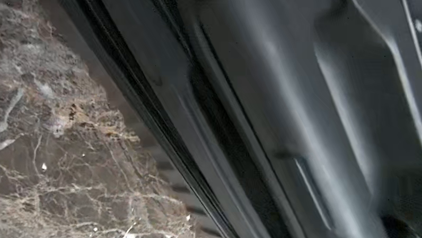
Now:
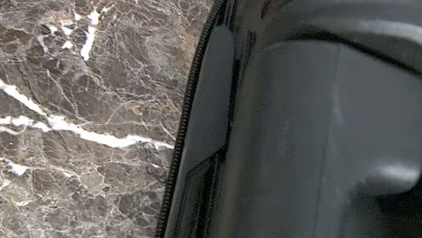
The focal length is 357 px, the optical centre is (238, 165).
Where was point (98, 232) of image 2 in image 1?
out of view
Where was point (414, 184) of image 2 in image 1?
moved
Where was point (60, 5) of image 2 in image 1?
out of view
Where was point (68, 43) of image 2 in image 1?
out of view
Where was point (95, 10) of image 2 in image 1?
out of view
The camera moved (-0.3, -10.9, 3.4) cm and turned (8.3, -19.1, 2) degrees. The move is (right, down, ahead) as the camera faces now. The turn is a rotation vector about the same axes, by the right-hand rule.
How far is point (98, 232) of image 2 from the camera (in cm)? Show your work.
Match in image 1: out of view, so can't triangulate
Depth by eye ≈ 25.7 cm
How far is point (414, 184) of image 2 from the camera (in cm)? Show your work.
Match in image 1: it moved, so can't triangulate
Depth by eye ≈ 7.9 cm
